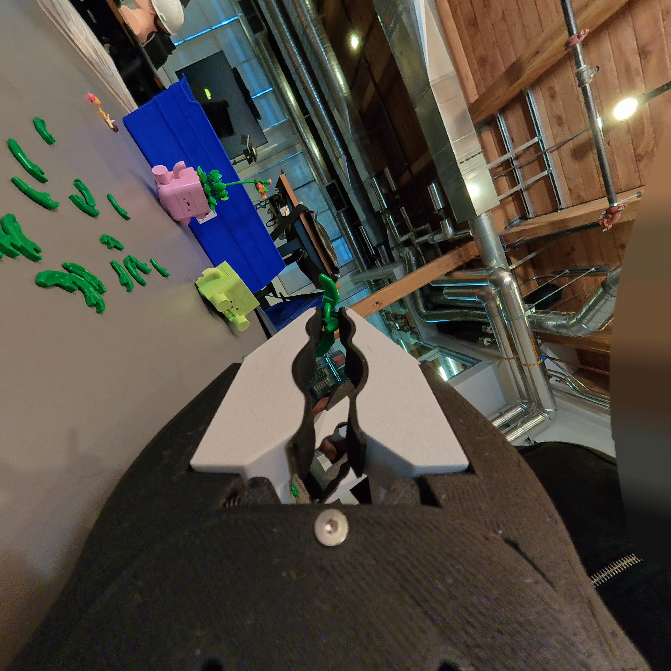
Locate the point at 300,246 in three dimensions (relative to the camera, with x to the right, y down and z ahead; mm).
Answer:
(-224, -569, 1795)

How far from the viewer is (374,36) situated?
3367 mm

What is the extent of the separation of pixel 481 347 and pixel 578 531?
3.733m

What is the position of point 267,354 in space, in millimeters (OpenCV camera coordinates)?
(-24, 7, 99)

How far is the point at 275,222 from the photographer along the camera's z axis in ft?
6.764

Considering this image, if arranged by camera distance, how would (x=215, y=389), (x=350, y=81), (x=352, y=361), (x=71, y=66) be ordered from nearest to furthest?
(x=215, y=389)
(x=352, y=361)
(x=71, y=66)
(x=350, y=81)

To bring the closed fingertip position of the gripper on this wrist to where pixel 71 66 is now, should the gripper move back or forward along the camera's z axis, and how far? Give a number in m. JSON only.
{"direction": "forward", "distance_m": 0.141}

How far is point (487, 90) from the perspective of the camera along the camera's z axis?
2.384 m

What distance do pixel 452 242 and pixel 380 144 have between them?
2.165 metres

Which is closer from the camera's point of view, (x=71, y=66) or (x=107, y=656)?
(x=107, y=656)

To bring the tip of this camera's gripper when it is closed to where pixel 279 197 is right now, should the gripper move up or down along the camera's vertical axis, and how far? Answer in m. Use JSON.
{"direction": "up", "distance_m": 0.894}

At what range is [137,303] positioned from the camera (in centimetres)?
17.0

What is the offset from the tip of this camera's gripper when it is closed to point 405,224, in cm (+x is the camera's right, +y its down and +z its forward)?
(115.8, -183.5, 452.4)

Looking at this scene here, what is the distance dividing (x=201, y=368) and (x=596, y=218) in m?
2.985

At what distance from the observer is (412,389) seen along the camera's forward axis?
0.084 m

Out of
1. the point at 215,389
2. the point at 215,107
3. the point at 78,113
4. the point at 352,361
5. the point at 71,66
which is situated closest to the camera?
the point at 215,389

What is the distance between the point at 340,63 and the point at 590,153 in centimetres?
381.9

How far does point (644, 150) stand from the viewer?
198.7cm

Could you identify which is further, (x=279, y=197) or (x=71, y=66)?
(x=279, y=197)

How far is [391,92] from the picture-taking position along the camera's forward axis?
3658 mm

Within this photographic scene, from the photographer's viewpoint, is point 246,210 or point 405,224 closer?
point 246,210

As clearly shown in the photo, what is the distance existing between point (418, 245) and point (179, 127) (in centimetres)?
426.6

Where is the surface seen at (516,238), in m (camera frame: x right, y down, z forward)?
(1.852, -0.993, 2.882)

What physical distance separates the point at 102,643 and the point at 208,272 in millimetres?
289

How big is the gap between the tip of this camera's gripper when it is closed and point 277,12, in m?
6.472

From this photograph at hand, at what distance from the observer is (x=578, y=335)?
228.5cm

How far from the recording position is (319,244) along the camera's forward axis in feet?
5.753
